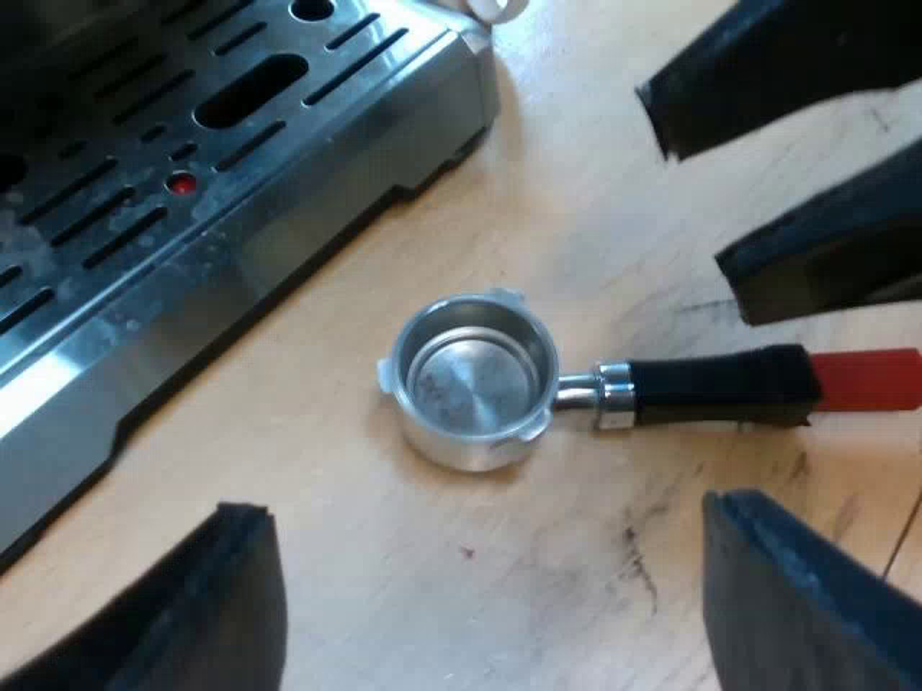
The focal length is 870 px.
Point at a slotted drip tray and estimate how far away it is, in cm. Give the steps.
Location: (193, 147)
Endpoints: (33, 62), (257, 309)
Span in the image = √((257 − 33)² + (309 − 62)²) = 333 px
True span ≈ 13.5 cm
Distance from the camera = focal length × true span ÷ span in the image = 870 × 13.5 ÷ 333 = 35.3 cm
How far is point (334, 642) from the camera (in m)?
0.285
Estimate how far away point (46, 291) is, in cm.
28.5
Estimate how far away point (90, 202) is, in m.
0.309
